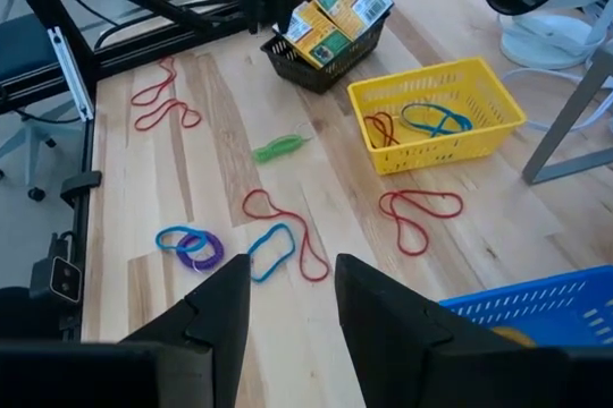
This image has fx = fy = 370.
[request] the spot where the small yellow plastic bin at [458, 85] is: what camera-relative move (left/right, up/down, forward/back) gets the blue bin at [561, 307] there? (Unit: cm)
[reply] 0.9 to the left, 22.9 up and 14.0 forward
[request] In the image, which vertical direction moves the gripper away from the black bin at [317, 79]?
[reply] down
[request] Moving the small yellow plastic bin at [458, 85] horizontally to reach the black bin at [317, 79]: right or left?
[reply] left
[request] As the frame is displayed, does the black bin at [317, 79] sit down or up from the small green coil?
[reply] up
